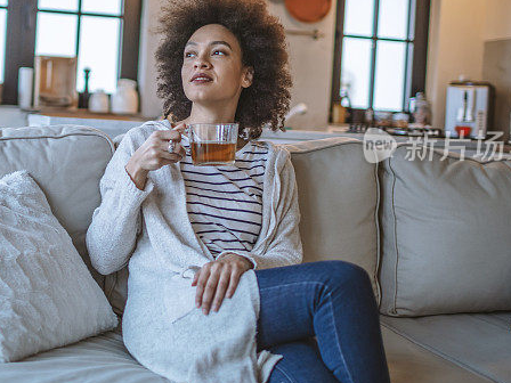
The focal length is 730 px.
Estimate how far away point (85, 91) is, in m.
4.562
